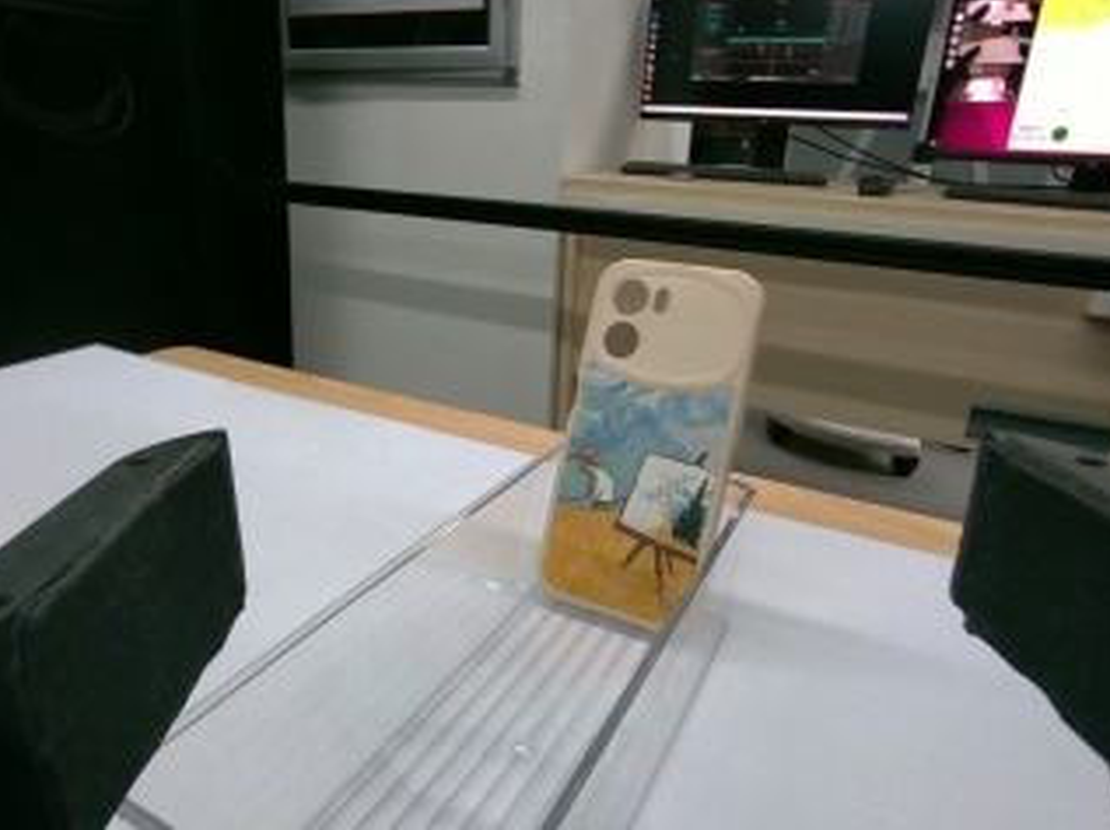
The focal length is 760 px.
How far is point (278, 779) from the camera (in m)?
0.235
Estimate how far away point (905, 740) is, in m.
0.295
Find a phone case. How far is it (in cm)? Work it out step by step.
Position in the image: (649, 446)
Opposite edges: (614, 617), (687, 263)
Size in pixels = √((687 − 614)² + (617 − 263)²) = 361 px
Real size ≈ 16.8 cm
Distance from the camera = focal length × real size / size in pixels = 760 × 16.8 / 361 = 35.4 cm
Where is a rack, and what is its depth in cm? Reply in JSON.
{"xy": [488, 726], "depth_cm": 29.0}
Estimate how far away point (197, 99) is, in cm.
154.8
